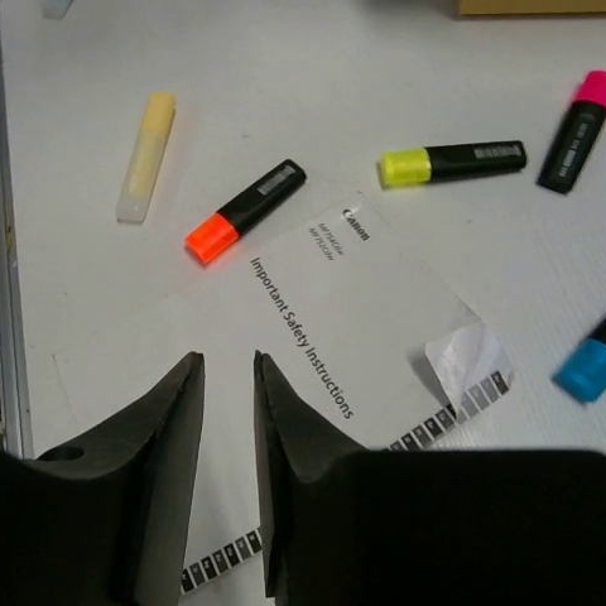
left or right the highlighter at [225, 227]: Left.
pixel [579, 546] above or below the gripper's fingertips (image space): Below.
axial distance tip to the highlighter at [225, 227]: 0.196 meters.
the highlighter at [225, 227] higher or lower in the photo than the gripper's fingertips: Higher.
